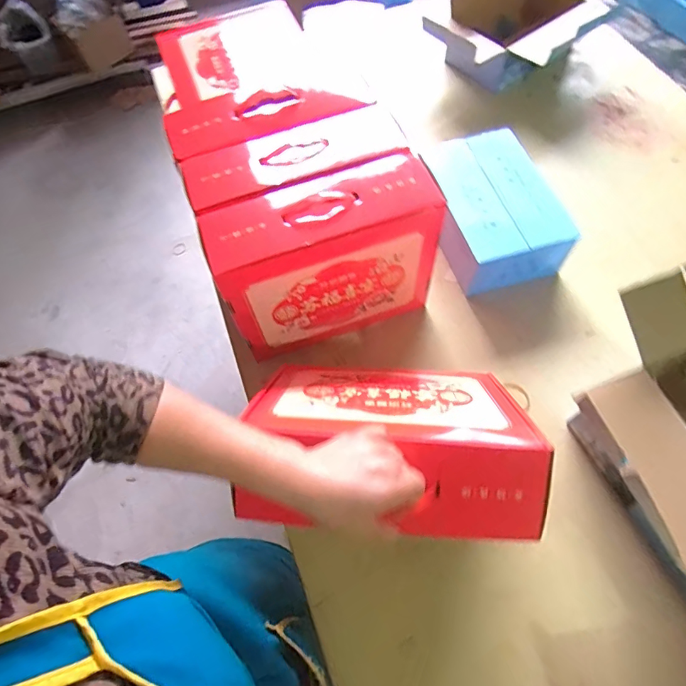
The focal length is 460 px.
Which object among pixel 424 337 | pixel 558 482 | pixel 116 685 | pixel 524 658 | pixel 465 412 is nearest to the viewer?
pixel 116 685

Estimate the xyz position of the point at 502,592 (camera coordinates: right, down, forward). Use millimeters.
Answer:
(225, 350, 645)

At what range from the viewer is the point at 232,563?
595 millimetres

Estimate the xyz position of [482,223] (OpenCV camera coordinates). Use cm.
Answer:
(25.5, -21.8, 83.7)

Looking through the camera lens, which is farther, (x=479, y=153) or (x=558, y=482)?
(x=479, y=153)

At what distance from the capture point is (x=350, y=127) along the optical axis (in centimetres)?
70.6

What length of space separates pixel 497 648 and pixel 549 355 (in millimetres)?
479

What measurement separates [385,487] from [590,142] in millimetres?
1042

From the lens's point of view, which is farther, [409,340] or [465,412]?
[409,340]

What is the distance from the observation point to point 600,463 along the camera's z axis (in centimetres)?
69.9

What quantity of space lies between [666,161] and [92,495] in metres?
1.76

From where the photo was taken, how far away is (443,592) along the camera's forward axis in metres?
0.65

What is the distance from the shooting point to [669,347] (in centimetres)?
57.5

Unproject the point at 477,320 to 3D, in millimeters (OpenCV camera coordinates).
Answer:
(259, -43, 886)

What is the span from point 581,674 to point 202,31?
1.27 m

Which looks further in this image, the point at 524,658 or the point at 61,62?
the point at 61,62

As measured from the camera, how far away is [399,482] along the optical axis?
1.356ft

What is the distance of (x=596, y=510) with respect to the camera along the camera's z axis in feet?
2.26

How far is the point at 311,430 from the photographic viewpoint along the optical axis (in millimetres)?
497

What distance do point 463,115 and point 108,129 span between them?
178.7 centimetres

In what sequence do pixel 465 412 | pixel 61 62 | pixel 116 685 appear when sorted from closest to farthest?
pixel 116 685 → pixel 465 412 → pixel 61 62

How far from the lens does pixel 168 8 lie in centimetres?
224.6

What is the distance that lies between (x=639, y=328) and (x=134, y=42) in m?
2.57
